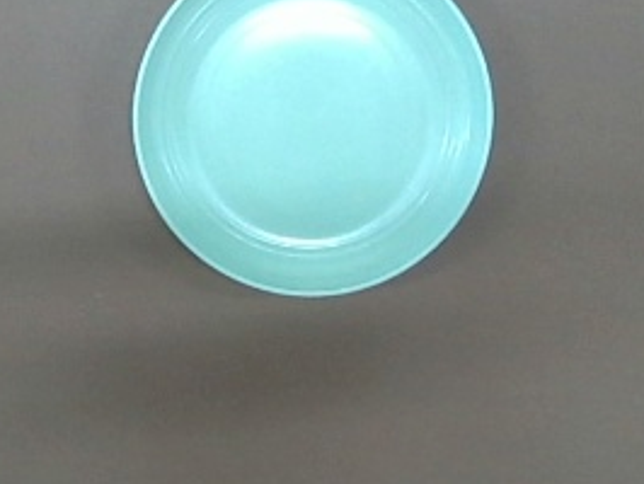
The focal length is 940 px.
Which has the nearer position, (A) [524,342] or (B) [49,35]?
(B) [49,35]

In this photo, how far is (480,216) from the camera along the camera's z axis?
0.558 m

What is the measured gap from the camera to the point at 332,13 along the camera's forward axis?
1.692 ft

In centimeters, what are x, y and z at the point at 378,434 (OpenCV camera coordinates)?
(3.4, 11.6, 58.0)

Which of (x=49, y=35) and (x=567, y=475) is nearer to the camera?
(x=49, y=35)

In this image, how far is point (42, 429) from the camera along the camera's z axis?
0.559 m

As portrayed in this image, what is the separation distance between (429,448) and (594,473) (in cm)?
10.4

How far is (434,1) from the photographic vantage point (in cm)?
50.5

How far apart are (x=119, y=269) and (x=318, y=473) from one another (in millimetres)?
174

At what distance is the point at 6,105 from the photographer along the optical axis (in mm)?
517

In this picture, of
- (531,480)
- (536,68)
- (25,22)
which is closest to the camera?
(25,22)

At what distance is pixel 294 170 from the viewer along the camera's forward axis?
53.4cm

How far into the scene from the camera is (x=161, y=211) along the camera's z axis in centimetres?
51.2

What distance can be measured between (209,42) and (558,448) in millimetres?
324

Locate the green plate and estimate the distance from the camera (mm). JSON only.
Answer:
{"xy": [313, 117], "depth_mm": 529}

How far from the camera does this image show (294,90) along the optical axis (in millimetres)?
524

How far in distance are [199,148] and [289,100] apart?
0.057m

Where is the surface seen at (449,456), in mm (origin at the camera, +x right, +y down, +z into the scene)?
(76, 130, 587)
